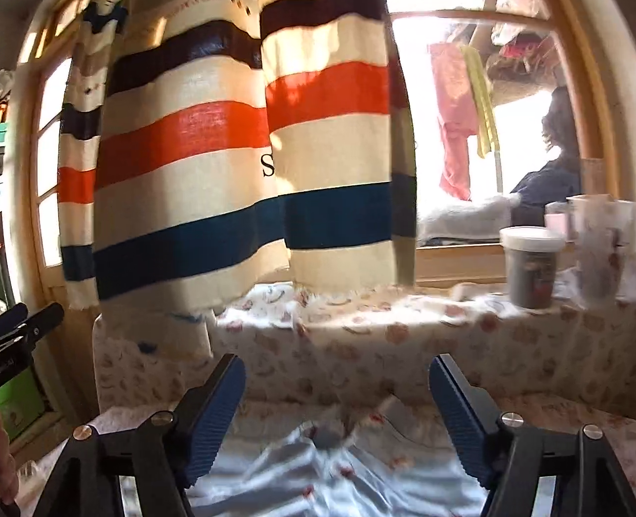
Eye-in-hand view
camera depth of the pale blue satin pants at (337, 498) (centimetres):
24.1
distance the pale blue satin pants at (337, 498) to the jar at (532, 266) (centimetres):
38.6
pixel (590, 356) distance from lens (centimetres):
31.0
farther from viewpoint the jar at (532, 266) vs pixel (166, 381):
pixel (166, 381)
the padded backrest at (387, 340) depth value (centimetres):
38.8
